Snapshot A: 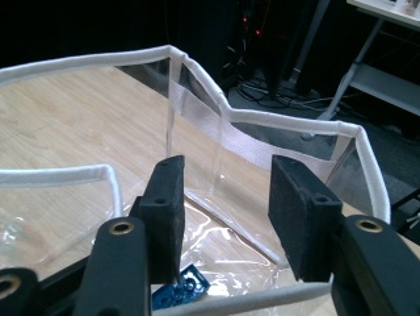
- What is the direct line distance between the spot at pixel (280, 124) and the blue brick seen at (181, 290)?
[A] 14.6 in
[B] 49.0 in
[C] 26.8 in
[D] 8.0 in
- [D]
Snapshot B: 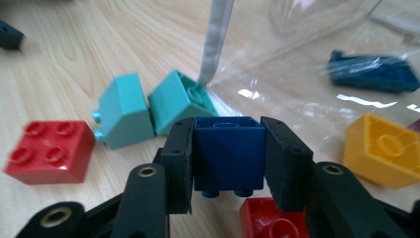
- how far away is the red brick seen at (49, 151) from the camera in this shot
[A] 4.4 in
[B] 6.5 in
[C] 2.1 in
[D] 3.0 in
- [A]
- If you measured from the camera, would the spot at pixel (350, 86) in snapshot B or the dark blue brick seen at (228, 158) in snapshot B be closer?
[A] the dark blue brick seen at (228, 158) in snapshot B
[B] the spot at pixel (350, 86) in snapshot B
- [A]
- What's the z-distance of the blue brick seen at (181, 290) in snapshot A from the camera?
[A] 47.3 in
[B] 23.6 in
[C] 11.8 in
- [C]
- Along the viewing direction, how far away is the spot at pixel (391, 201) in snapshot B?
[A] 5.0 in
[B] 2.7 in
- [A]
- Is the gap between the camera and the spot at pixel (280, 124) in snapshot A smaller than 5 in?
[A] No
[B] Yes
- [A]
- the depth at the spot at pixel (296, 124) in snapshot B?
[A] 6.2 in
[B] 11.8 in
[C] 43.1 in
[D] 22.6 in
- [A]
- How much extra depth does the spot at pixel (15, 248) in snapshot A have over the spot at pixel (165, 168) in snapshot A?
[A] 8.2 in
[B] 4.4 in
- [A]
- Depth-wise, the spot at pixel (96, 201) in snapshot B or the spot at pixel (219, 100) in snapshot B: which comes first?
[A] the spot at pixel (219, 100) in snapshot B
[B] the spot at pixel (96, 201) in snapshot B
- [B]
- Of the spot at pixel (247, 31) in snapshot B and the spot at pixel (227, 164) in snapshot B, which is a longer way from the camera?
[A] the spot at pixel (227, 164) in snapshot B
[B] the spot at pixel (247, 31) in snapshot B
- [B]
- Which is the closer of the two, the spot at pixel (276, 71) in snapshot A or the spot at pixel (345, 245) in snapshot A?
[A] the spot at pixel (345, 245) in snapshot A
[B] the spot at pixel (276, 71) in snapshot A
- [A]
